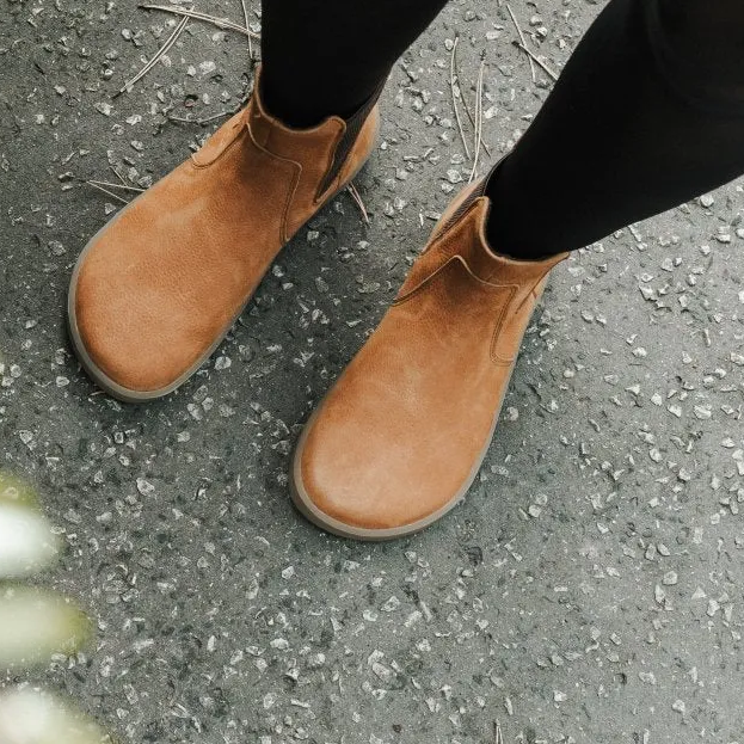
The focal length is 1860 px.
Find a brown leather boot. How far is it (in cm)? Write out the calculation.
Location: (422, 389)
Endpoints: (340, 532), (483, 192)
Apparent size = √((483 − 340)² + (532 − 192)²) = 369 px
Physical size ≈ 18.0 cm
Distance from the camera = focal length × physical size ÷ apparent size = 1860 × 18.0 ÷ 369 = 90.7 cm
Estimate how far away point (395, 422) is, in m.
0.903
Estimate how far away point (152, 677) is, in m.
0.868
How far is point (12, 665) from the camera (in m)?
0.860
